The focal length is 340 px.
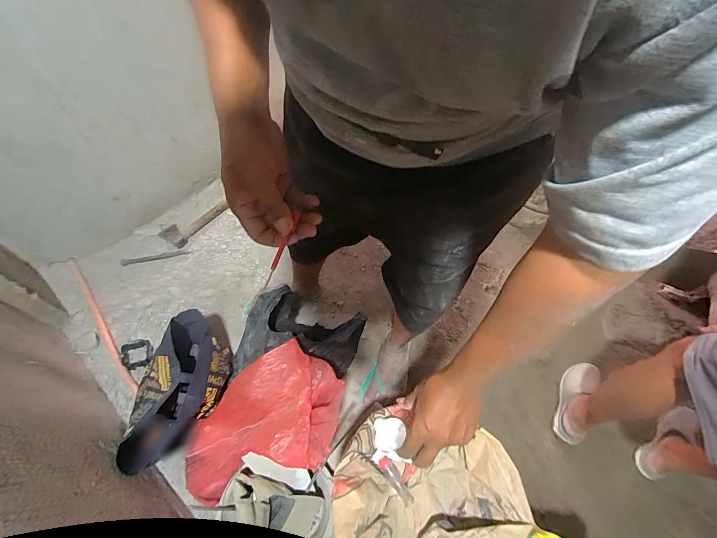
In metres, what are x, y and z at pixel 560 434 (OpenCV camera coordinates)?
(0.564, 0.463, 0.948)

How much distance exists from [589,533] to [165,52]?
1.744 meters

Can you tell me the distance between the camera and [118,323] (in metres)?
1.048

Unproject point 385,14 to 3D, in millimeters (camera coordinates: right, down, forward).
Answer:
(15, -142, 189)

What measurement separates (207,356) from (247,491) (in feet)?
1.004

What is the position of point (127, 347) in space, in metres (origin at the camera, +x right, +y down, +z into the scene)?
(-0.682, 0.233, 1.005)

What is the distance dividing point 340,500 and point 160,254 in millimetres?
1077

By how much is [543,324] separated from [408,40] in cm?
26.9

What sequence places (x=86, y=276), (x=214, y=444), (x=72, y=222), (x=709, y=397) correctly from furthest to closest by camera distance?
1. (x=86, y=276)
2. (x=72, y=222)
3. (x=214, y=444)
4. (x=709, y=397)

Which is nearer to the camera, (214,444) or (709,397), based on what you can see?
(709,397)

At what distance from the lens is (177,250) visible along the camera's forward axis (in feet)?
4.061

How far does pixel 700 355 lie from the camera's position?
615 millimetres

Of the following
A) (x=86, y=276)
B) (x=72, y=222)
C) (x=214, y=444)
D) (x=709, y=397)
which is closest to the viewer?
(x=709, y=397)

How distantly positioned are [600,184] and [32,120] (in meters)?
1.103

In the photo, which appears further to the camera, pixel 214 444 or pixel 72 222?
pixel 72 222

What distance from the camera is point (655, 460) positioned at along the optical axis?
2.993 feet

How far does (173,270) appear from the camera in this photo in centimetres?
117.1

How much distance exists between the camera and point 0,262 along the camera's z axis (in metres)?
0.898

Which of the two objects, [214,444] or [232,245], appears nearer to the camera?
[214,444]

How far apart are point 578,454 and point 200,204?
1528mm

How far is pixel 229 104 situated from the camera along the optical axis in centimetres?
34.4

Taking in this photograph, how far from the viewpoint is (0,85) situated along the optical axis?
0.717 meters

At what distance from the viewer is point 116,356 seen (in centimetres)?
101.4
